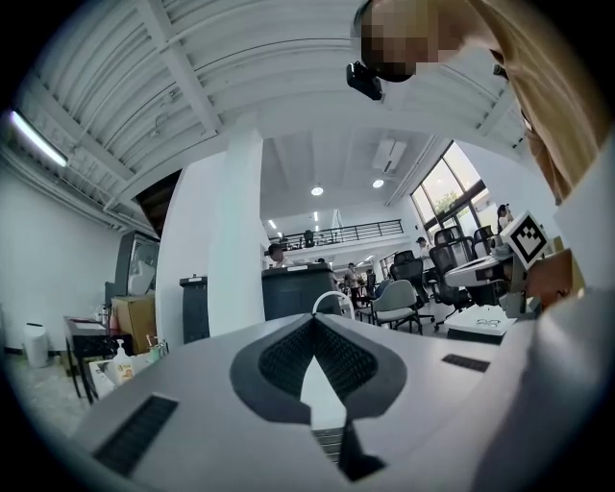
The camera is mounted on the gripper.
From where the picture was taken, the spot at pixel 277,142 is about 3.8 m away.
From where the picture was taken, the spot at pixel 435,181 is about 4.0 m away.
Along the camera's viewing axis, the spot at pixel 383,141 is 3.8 m out.
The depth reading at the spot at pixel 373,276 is 3.3 m.
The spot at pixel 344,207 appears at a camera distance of 6.1 m.
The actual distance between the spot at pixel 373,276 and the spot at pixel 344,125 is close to 3.1 m.
